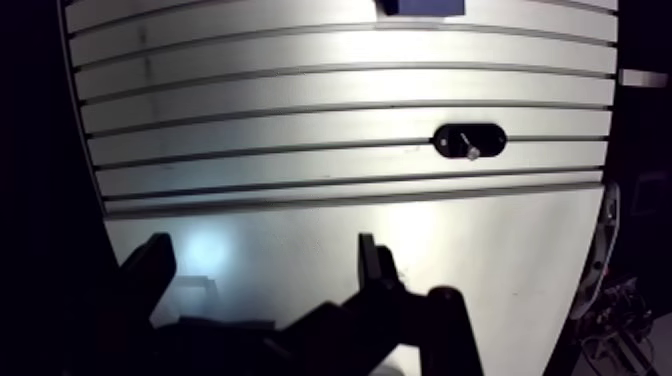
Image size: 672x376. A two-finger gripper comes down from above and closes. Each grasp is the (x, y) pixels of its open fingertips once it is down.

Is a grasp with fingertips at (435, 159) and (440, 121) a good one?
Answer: No

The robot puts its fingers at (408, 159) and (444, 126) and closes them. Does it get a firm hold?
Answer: No

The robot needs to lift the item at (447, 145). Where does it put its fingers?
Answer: [[466, 169], [476, 127]]

